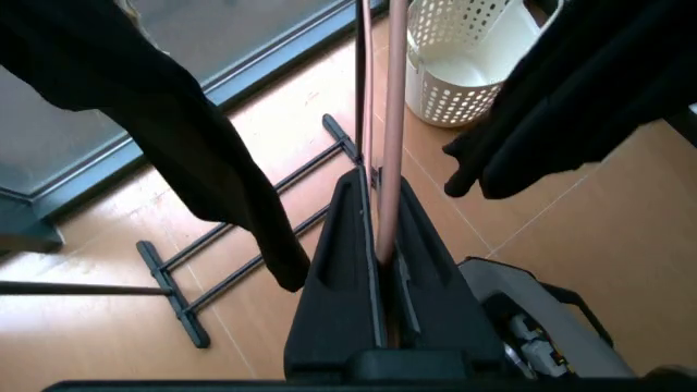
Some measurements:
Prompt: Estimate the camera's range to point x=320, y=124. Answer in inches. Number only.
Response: 49.7

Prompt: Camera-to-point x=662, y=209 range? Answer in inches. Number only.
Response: 46.3

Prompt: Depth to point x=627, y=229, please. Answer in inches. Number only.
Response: 45.7

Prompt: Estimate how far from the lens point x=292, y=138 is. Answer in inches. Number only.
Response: 49.1

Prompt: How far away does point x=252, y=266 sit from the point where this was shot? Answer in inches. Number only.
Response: 44.5

